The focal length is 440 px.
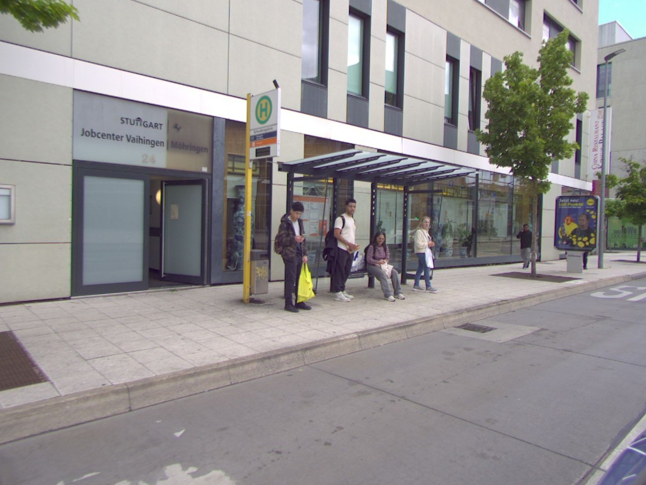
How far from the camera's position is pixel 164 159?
8063 mm

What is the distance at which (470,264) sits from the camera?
54.0 ft

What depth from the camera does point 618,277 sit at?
46.6ft

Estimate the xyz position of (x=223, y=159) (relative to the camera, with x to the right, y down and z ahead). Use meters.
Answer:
(-2.06, -1.65, 8.91)

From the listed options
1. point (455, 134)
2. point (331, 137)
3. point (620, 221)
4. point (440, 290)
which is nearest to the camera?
point (440, 290)

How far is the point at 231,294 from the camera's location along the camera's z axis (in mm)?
8060

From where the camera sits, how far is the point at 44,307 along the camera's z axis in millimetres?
6380

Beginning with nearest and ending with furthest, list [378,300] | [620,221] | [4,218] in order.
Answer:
[4,218]
[378,300]
[620,221]

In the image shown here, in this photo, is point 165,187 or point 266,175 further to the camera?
point 266,175

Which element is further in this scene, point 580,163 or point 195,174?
point 580,163

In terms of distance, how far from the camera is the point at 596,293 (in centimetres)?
1129

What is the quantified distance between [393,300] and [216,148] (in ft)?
14.8

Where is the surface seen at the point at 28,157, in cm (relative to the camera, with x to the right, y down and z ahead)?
(-459, -126, 647)

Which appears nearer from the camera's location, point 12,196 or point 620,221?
point 12,196

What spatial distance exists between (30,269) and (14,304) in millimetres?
558

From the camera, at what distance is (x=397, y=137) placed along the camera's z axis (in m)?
13.0

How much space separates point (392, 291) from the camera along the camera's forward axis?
8.36 m

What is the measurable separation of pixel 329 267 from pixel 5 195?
529 cm

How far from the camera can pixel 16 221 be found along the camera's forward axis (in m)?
6.41

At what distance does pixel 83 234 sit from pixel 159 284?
1.94m

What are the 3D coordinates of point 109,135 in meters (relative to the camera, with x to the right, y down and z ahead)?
(-3.69, -1.78, 7.28)

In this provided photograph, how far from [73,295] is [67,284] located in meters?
0.21

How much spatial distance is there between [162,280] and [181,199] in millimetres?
1738
